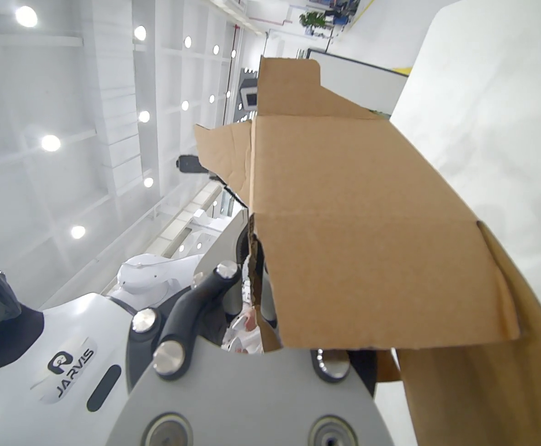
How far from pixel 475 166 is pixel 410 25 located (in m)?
2.373

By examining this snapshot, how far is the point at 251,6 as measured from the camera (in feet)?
15.319

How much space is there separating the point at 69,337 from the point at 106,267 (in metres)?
5.095

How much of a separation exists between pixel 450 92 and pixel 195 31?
6171mm

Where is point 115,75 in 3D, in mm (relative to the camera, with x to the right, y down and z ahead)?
(-2819, -2675, 3486)

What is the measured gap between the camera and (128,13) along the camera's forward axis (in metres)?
3.156

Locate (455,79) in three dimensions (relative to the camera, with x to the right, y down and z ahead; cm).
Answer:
(26.2, -20.0, 27.8)

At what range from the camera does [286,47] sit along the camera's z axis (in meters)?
5.031

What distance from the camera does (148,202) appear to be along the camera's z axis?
16.561 ft

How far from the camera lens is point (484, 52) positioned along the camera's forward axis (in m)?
0.230

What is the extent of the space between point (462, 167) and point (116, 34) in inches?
203.36

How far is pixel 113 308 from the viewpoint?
0.416 m

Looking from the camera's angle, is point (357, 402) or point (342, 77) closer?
point (357, 402)

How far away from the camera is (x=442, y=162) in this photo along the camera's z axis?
282mm

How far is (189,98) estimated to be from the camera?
5.058m

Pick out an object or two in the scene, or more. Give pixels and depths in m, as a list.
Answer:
- carton [354, 232]: 0.072 m

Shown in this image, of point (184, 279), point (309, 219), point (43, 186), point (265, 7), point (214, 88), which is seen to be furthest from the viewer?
point (214, 88)

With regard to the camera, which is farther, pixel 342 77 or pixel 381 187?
pixel 342 77
